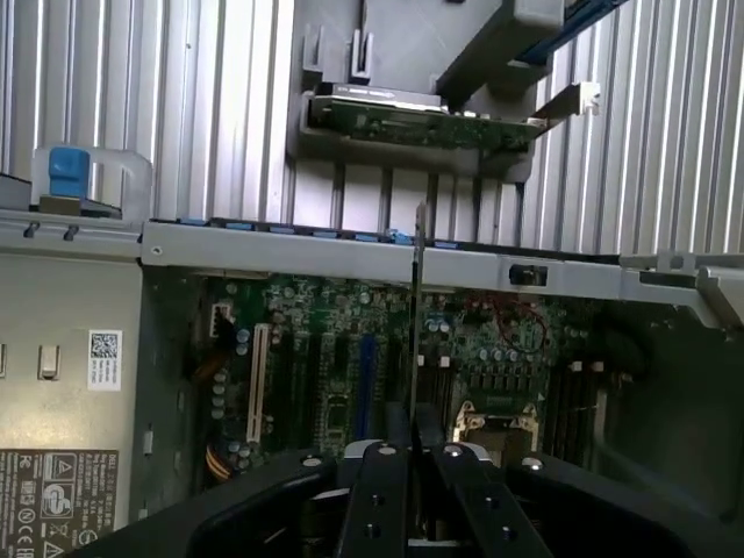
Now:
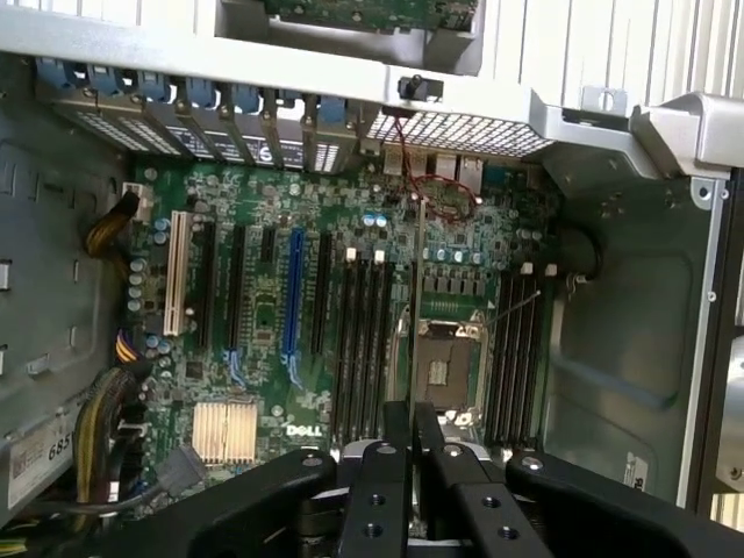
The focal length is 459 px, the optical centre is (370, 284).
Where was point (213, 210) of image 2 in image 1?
[288, 320]
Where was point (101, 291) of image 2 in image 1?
[190, 405]
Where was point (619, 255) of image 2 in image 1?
[668, 367]
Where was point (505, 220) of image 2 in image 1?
[554, 318]
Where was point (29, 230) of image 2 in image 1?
[159, 387]
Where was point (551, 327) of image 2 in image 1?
[595, 415]
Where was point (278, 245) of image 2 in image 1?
[349, 350]
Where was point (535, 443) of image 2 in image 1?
hidden
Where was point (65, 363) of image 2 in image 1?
[170, 486]
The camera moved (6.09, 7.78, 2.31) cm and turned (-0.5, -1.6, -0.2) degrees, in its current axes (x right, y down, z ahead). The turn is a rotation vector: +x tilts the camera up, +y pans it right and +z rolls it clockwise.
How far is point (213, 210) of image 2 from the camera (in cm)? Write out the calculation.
In image 1: (288, 320)
Lens distortion: small
Corrected for the turn = (288, 320) rotated by (0.5, 1.6, 0.2) degrees = (301, 316)
Disparity in y = 316 - 210 = 106 px
Pixels from centre = 316 - 284 = 32 px
Depth = (focal length × move down - pixels from centre × move ahead) / disparity = (459 × 7.78 - 32 × 2.31) / 106 = (3571.02 - 73.92) / 106 = 3497.1 / 106 = 33.0 cm
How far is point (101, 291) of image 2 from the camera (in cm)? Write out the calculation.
In image 1: (190, 405)
Lens distortion: small
Corrected for the turn = (190, 405) rotated by (0.5, 1.6, 0.2) degrees = (205, 399)
Disparity in y = 399 - 291 = 108 px
Pixels from centre = 399 - 284 = 115 px
Depth = (focal length × move down - pixels from centre × move ahead) / disparity = (459 × 7.78 - 115 × 2.31) / 108 = (3571.02 - 265.65) / 108 = 3305.37 / 108 = 30.6 cm
